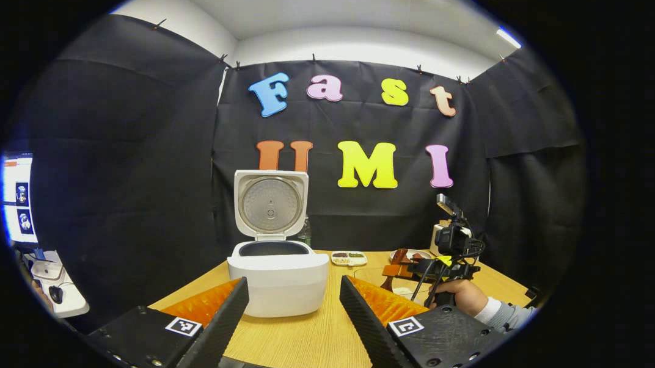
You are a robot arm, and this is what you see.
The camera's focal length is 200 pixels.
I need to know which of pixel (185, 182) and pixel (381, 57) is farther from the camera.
Pixel (381, 57)
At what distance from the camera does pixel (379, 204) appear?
1.06 m
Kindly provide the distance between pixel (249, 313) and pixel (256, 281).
0.12 m
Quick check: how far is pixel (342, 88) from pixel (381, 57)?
0.55 m
